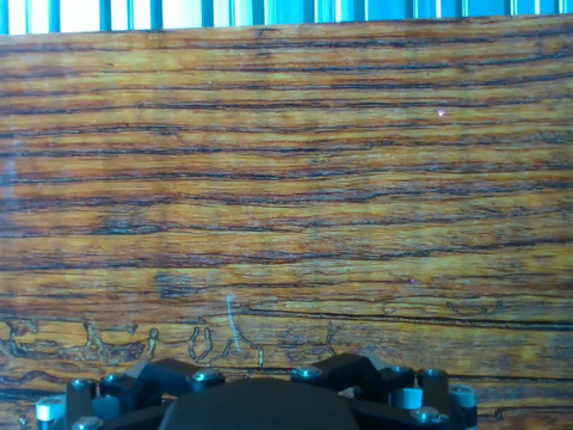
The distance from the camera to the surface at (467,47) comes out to 43 cm.
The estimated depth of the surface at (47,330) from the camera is 42 cm.
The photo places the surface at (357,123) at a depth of 43 cm.
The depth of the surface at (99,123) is 42 cm.
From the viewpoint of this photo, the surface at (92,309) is 42 cm away.
